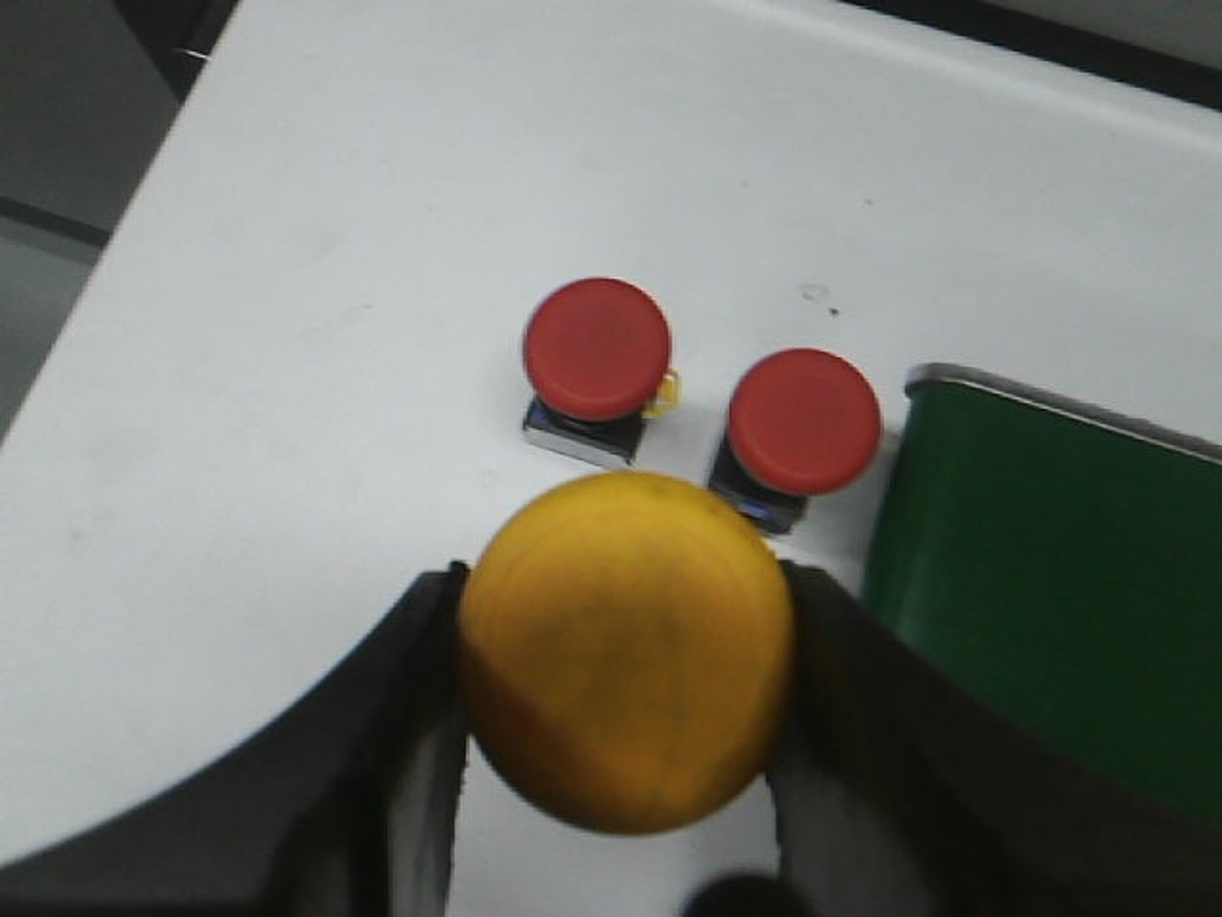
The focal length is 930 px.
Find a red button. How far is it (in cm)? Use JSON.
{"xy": [596, 348], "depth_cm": 23.6}
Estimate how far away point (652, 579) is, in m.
0.108
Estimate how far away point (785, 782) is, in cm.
11.4
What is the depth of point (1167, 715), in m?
0.222
